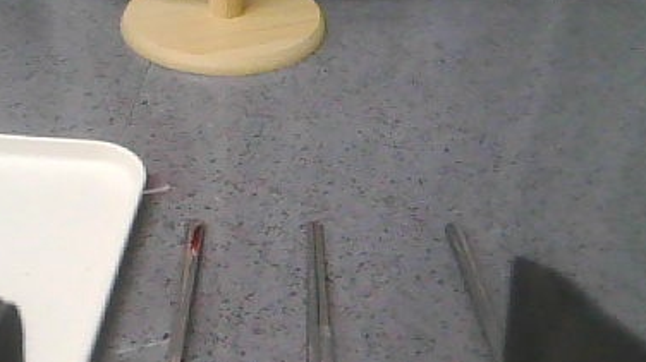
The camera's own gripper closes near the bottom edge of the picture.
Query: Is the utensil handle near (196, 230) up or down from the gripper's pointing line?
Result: It's down.
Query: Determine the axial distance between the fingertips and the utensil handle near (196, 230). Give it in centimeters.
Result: 28.3cm or so.
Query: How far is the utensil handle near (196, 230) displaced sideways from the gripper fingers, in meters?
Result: 0.034m left.
